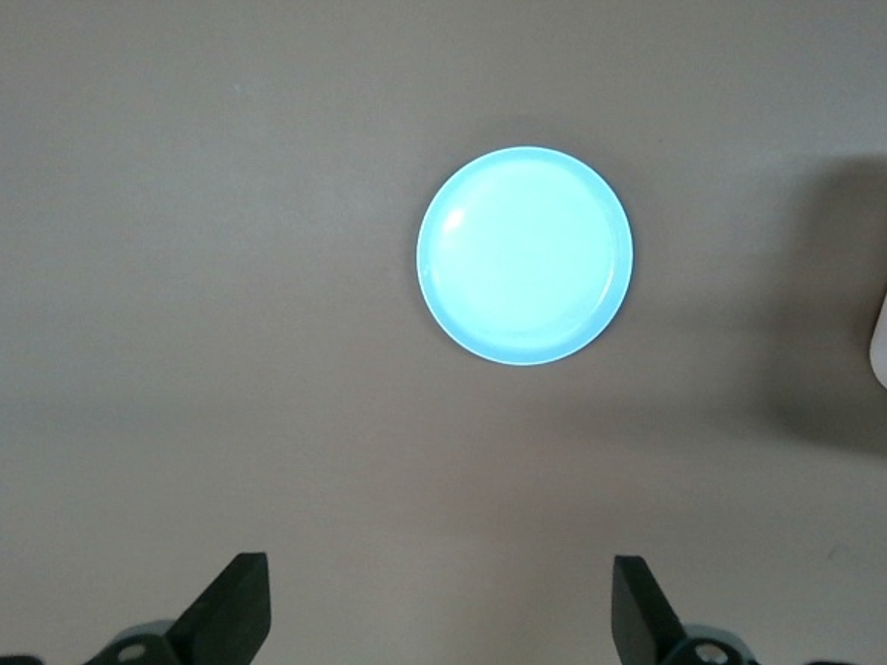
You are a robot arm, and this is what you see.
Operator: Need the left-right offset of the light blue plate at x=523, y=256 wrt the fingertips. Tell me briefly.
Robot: It's 0.051 metres right.
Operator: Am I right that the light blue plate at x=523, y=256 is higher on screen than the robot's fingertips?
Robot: Yes.
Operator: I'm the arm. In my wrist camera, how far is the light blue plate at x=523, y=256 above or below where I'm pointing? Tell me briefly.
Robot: 0.129 metres up.
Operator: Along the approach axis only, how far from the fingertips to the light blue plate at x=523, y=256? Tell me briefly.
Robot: 0.362 metres.
